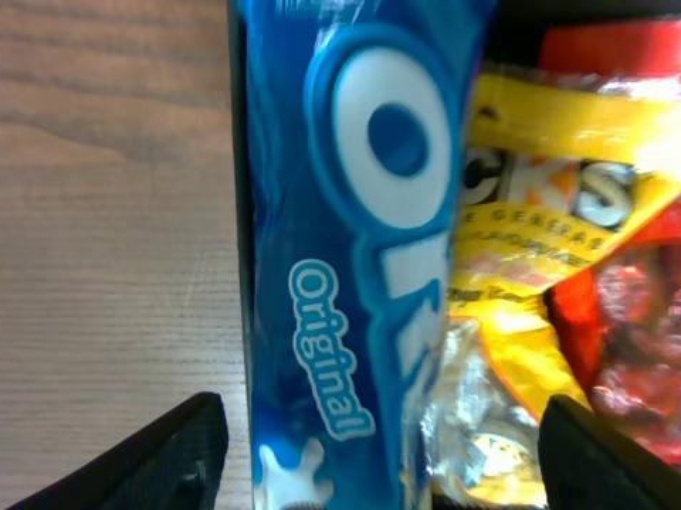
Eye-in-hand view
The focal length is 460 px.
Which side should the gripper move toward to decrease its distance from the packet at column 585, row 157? right
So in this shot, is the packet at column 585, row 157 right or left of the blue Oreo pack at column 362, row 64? right
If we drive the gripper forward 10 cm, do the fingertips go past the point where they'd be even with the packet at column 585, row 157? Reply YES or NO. YES
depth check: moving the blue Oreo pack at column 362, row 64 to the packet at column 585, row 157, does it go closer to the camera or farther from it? farther
